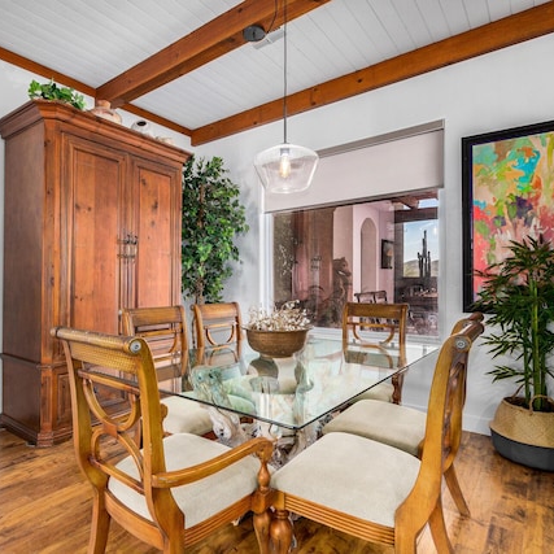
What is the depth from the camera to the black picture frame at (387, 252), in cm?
352.5
